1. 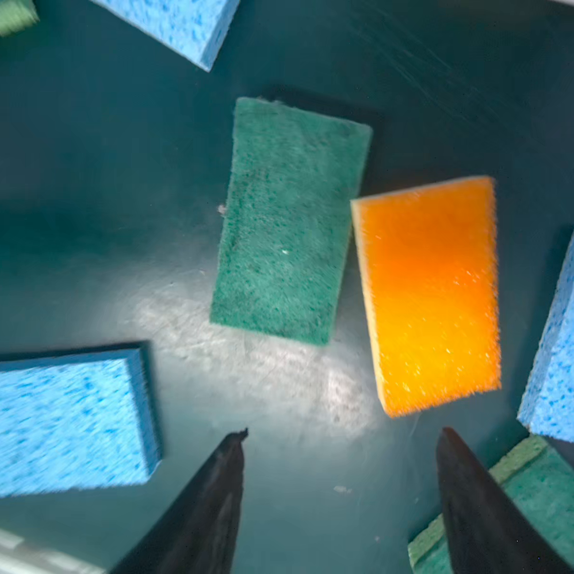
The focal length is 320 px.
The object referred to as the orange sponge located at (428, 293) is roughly 0.115 m long.
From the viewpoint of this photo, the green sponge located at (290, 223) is 0.175 m away.
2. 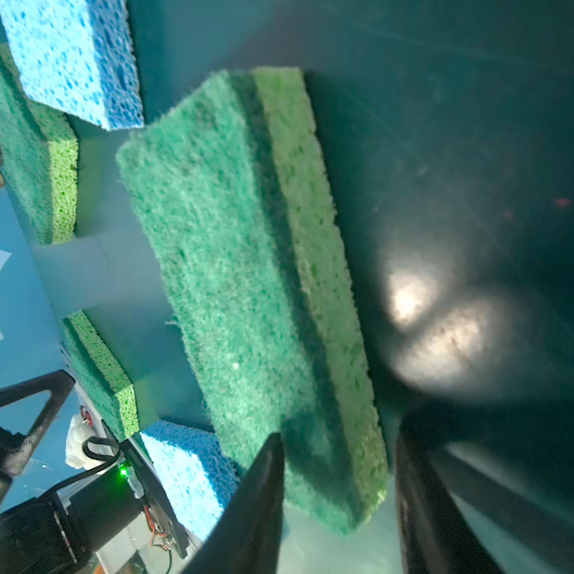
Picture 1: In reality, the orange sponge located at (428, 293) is 0.074 m wide.
